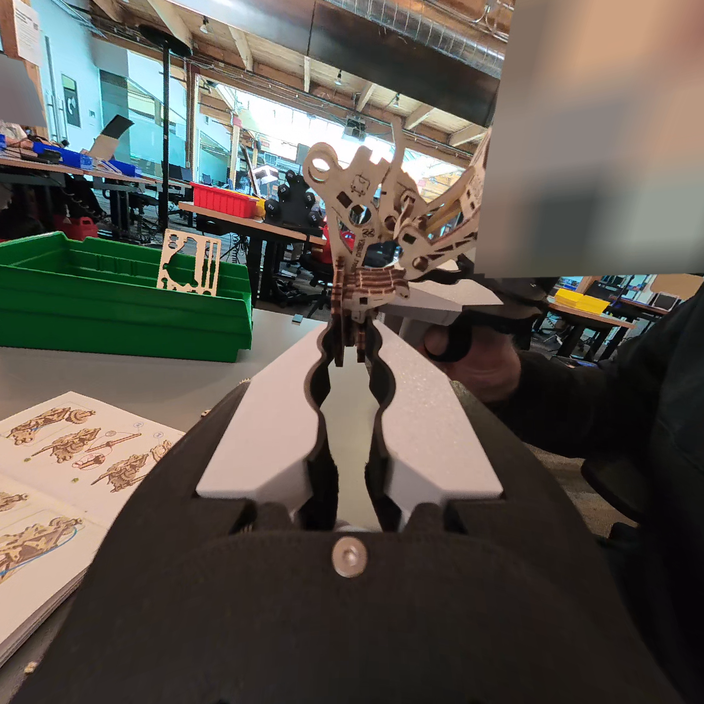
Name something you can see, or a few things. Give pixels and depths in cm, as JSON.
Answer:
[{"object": "punched-out wooden sheet", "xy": [188, 263], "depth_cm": 53.0}, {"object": "green bin", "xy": [114, 316], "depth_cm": 35.6}, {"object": "open instruction booklet", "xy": [57, 457], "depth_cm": 23.5}]

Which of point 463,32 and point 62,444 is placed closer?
point 62,444

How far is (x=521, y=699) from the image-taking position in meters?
0.036

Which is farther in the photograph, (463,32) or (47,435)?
(463,32)

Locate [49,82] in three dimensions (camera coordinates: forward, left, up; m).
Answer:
(4.234, 4.334, 3.861)

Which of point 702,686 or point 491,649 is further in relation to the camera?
point 702,686

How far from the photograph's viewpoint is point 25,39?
9.016 ft

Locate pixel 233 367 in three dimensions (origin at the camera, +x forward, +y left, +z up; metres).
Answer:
(0.426, 0.171, -0.023)

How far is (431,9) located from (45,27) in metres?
5.477

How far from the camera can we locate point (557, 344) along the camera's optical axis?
3.614m

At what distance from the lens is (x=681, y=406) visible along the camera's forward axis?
0.788 ft

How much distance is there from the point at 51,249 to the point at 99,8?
8051 mm

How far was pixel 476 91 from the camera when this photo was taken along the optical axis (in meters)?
3.424

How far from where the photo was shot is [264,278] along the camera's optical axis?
2.634 meters

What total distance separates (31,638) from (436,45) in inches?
171.41

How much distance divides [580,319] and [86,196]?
14.449ft

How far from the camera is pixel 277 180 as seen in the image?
3.430 m

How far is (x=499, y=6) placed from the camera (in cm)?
300.0
